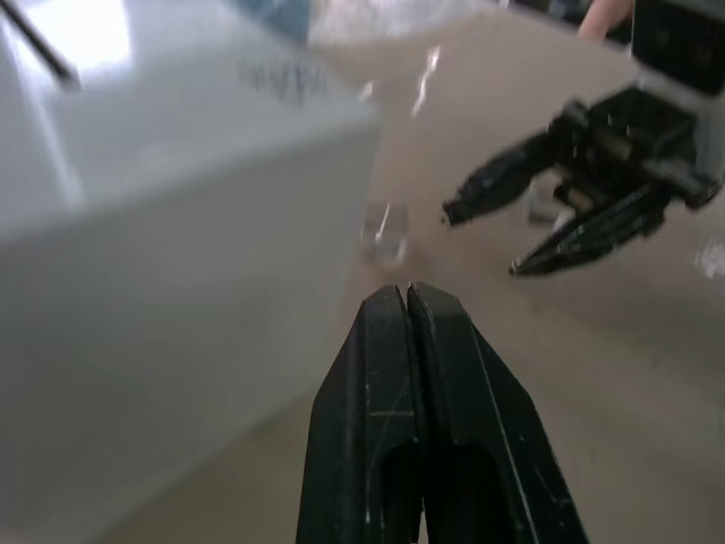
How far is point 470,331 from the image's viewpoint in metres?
0.07

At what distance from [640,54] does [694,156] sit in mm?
51

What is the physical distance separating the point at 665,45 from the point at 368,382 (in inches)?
8.00

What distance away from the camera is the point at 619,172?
0.20 metres

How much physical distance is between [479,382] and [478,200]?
0.16m

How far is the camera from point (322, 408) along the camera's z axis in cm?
6.3

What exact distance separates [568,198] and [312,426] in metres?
0.22

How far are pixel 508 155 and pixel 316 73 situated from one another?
12.0 centimetres

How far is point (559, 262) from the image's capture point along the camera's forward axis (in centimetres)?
18.5

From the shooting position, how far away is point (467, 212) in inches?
8.42

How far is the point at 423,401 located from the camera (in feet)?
0.21

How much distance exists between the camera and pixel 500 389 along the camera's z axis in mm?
64

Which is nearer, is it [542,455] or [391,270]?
[542,455]

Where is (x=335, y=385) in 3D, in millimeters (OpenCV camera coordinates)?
(-4, 17, 66)

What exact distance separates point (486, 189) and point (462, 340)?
156mm

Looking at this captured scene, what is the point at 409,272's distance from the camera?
0.933 ft

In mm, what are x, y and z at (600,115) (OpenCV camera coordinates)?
(110, -73, 205)

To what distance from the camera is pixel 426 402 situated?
0.213 feet

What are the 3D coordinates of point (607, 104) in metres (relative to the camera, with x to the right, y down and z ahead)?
(0.116, -0.079, 0.209)
